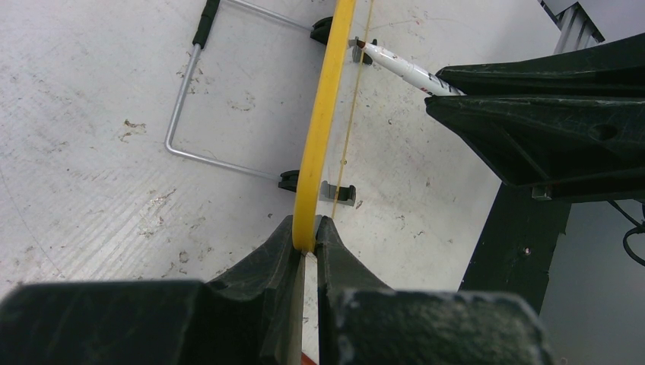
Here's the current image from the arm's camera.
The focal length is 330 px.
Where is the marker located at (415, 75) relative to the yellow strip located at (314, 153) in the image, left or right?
right

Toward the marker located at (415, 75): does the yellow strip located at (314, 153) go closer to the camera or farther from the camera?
farther

